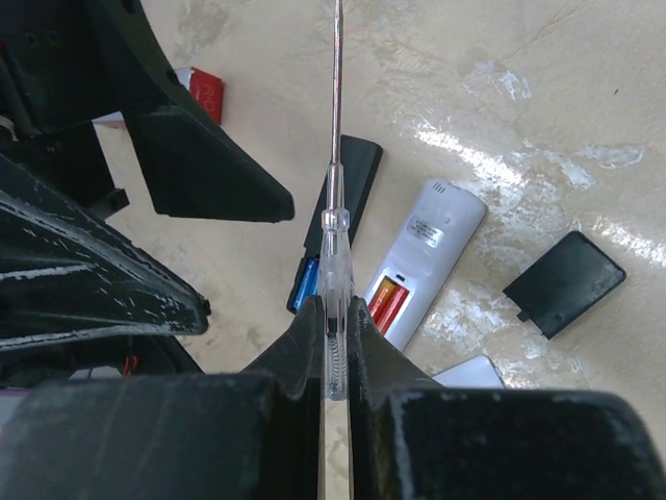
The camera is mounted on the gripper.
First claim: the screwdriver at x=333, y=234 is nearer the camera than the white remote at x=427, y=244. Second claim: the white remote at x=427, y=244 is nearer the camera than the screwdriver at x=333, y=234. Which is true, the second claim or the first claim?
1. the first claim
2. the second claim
1
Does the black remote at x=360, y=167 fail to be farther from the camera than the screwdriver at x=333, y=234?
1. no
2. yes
1
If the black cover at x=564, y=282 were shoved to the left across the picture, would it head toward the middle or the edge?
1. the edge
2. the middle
2
